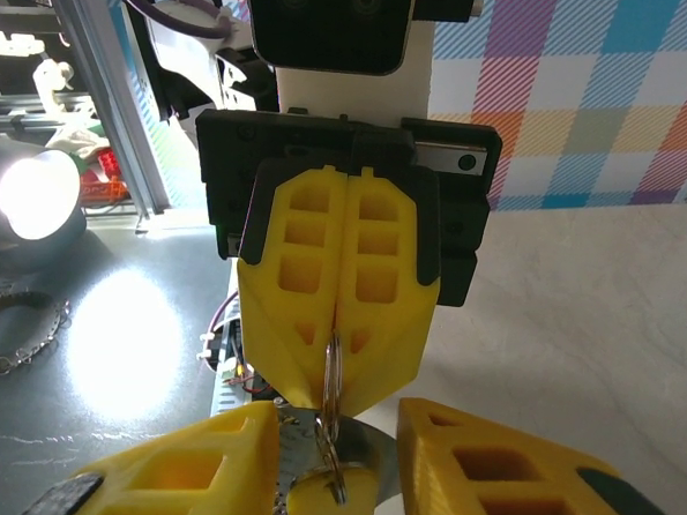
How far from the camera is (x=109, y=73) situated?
0.632 metres

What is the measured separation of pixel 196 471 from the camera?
0.239ft

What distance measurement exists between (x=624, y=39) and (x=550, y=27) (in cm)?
11.9

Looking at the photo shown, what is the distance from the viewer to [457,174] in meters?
0.159

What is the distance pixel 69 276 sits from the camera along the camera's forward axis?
0.699 m

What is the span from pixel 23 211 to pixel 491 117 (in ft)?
2.287

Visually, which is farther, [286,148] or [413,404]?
[286,148]

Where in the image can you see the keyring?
[333, 374]

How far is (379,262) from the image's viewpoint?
0.360 ft

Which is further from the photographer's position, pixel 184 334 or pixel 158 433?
pixel 184 334

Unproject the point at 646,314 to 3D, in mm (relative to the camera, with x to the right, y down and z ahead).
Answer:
(427, 81, 649)

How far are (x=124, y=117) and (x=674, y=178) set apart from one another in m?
0.978

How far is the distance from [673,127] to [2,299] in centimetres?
112.0

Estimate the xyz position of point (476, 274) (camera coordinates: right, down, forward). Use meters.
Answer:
(0.204, 0.026, 0.705)

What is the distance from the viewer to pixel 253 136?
14.3 cm

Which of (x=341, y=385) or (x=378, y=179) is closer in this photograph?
(x=341, y=385)

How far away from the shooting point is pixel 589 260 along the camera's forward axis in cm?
72.5

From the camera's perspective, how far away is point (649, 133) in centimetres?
78.7
